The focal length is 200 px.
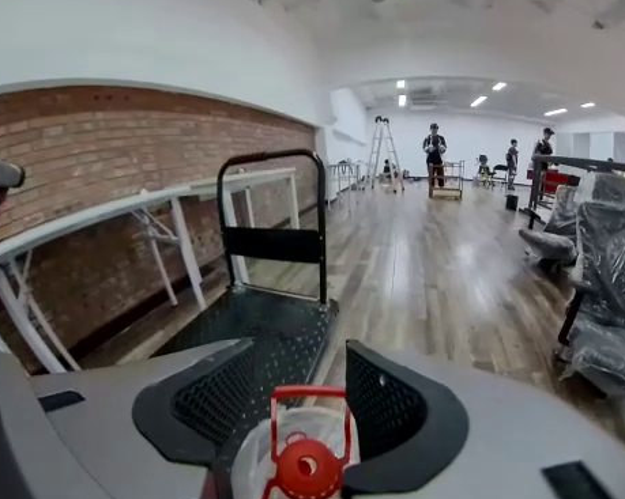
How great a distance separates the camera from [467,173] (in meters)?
4.775

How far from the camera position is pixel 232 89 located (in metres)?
1.372

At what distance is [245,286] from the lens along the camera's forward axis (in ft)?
3.448

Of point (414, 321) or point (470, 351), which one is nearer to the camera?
point (470, 351)

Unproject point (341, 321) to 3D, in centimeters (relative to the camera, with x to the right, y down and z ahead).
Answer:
(15.2, 37.7, 104.8)

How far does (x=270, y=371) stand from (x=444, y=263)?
1.520 metres

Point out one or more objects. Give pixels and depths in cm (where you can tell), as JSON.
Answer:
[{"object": "red cap", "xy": [304, 472]}, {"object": "cart", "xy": [258, 332], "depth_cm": 76.9}]

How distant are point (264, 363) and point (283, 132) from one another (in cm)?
261.4

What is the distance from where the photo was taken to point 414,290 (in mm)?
1245

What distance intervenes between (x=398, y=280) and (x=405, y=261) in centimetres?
30.3

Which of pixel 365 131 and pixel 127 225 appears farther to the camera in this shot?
pixel 365 131

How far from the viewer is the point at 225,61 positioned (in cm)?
123.2

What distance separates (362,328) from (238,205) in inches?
59.68

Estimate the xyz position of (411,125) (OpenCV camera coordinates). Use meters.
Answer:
(2.800, -3.385, 4.946)

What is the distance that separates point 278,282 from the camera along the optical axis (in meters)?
1.438

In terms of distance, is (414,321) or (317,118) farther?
(317,118)

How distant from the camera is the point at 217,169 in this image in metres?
1.550

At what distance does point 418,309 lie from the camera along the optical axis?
3.540 feet
